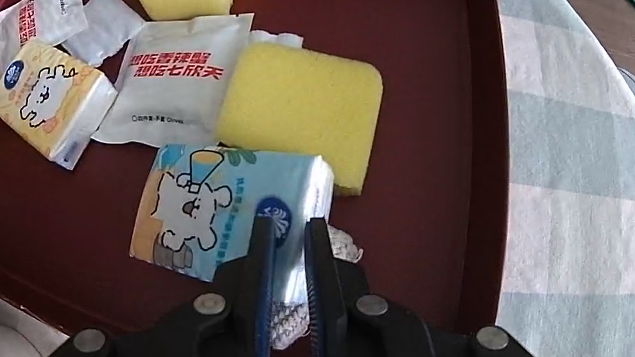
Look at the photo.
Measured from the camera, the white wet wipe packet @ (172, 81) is 0.191 meters away.
